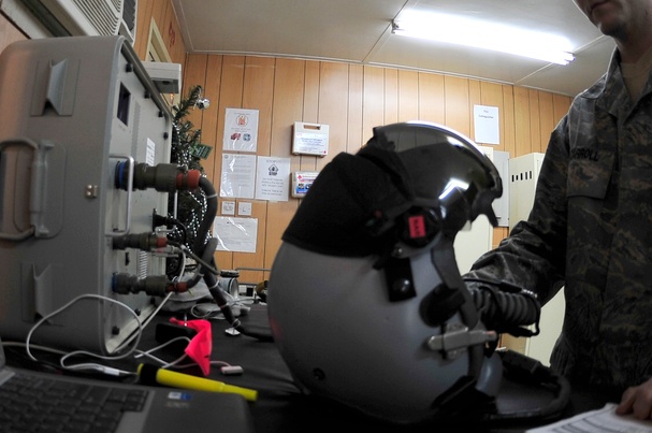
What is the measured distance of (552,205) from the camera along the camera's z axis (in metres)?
0.96

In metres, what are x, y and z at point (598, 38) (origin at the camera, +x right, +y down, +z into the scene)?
(1.68, -1.14, 2.68)

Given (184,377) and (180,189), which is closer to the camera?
(184,377)

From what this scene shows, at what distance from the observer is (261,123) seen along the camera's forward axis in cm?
291

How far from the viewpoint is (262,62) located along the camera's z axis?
2941mm

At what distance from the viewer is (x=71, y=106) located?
0.57 m

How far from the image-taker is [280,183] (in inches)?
114

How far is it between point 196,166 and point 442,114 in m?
2.23

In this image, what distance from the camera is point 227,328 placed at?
86cm

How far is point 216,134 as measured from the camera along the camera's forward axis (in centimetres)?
286

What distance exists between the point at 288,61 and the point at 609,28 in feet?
7.84

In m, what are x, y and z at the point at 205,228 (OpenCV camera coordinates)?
(-0.26, 0.02, 0.81)

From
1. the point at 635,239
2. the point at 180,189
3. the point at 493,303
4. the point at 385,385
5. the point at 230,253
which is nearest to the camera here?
the point at 385,385

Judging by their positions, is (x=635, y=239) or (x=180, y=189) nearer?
(x=180, y=189)

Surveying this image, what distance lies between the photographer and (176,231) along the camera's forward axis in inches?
37.1

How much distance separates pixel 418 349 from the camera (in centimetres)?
40

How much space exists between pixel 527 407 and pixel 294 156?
2580 mm

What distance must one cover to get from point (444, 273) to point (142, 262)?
67 centimetres

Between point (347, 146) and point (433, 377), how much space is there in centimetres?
271

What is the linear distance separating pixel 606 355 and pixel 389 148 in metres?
0.71

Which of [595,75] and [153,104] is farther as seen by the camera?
[595,75]

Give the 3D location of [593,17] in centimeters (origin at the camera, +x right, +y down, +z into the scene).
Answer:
(59, -46, 96)

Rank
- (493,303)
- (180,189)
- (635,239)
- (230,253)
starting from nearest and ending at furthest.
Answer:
(493,303)
(180,189)
(635,239)
(230,253)
